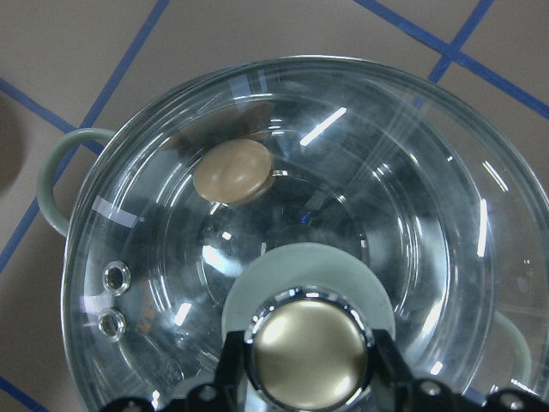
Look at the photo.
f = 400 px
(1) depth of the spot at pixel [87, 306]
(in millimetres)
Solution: 199 millimetres.
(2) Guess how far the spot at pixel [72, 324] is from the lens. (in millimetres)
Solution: 194 millimetres.
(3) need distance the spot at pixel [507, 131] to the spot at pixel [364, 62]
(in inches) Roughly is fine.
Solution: 8 inches.
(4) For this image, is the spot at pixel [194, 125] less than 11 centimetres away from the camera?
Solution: No.
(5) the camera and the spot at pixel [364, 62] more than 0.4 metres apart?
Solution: No.
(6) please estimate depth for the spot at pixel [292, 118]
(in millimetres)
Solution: 221 millimetres.
